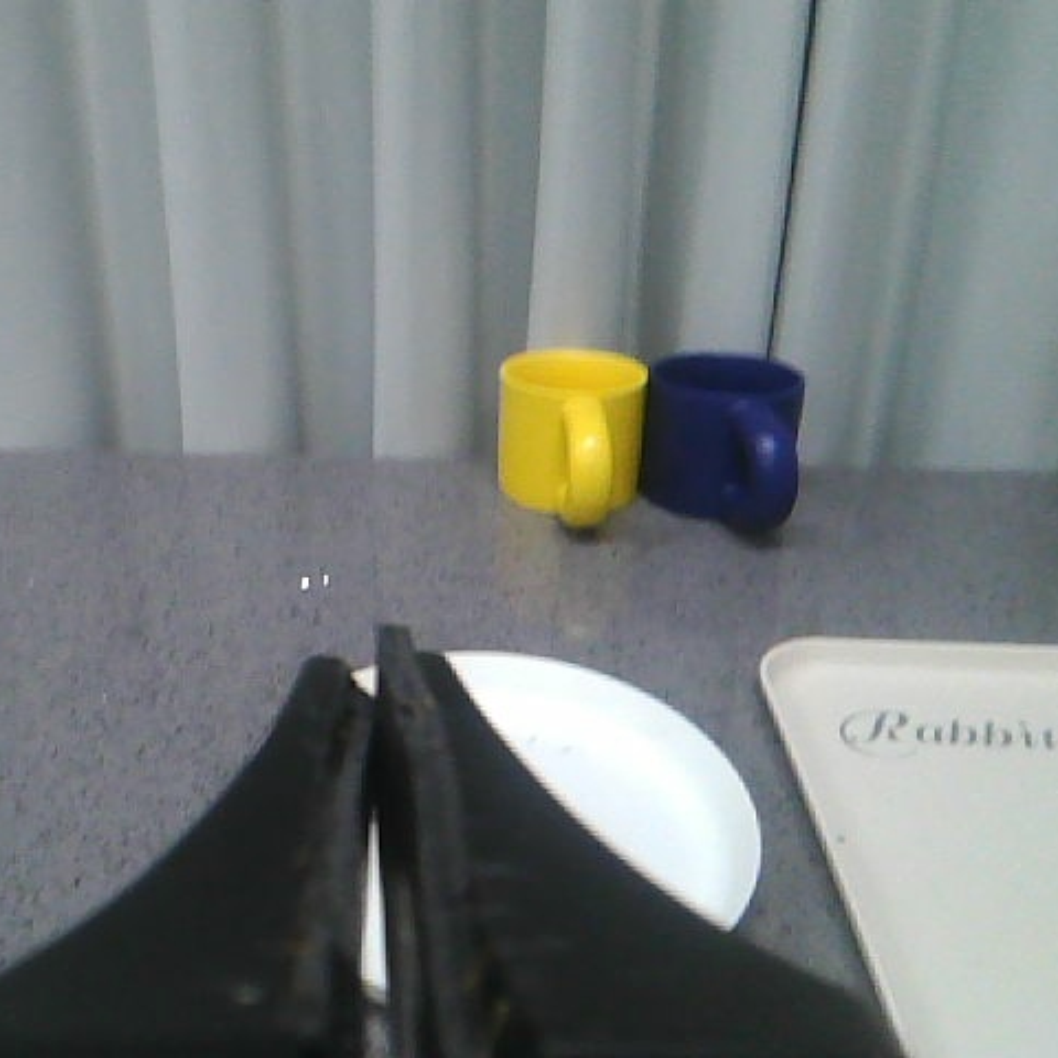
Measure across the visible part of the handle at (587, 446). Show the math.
True size ≈ 7.2 cm
Edges: (584, 528), (589, 400)
Apparent size = √((589 - 584)² + (528 - 400)²) = 128 px
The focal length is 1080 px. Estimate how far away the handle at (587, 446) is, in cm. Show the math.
Depth = focal length × true size / apparent size = 1080 × 7.2 / 128 = 60.8 cm
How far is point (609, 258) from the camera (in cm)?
68.3
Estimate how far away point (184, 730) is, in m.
0.468
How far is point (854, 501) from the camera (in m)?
0.661
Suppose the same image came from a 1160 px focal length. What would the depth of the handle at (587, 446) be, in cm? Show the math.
Depth = focal length × true size / apparent size = 1160 × 7.2 / 128 = 65.2 cm
